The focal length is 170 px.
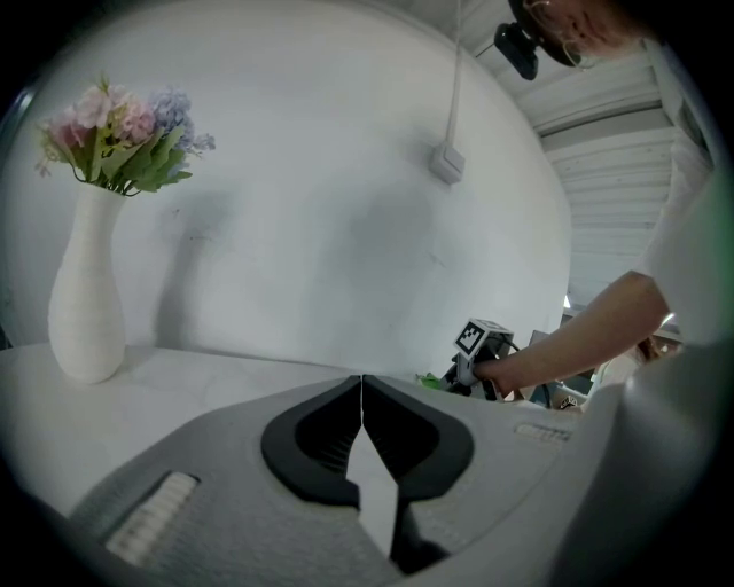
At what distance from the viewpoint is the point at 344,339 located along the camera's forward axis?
1.200 ft

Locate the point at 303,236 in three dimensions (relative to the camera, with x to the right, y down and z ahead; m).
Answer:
(-0.111, -0.102, 0.312)

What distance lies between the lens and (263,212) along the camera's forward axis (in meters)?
0.281

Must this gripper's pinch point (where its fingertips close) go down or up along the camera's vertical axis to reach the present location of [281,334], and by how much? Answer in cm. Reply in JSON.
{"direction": "down", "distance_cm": 3.3}

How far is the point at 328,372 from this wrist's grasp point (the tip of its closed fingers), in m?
0.259

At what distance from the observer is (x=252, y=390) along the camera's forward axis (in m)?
0.204

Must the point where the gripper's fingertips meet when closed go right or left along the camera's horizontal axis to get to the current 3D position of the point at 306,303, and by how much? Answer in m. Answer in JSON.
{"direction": "left", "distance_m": 0.115}

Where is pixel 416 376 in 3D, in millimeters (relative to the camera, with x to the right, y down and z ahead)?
(149, 235, 431)

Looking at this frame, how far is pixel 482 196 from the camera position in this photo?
1.531 feet

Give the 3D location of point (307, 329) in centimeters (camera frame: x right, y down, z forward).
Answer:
(-10.8, 7.9, 33.7)

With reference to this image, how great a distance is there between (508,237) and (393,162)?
542 mm

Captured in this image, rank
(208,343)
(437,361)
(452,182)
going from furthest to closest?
(437,361)
(452,182)
(208,343)

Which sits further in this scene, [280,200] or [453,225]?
[453,225]

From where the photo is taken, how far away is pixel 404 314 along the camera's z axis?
0.410 meters

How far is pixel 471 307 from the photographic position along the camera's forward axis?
1.642 feet

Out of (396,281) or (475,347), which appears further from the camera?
(396,281)

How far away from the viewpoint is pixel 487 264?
19.97 inches

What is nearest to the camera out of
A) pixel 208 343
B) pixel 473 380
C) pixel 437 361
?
pixel 473 380

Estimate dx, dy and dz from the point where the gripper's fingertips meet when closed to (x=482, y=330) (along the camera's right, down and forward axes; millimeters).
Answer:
(200, 16, 151)

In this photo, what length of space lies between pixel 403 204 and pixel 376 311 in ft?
0.834

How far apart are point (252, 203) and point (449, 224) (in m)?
0.466

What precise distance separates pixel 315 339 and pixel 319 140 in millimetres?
420

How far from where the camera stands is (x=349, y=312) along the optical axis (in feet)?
1.186

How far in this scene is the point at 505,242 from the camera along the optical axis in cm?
53.7

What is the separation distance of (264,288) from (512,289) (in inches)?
33.76

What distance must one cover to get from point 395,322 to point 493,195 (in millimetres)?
582
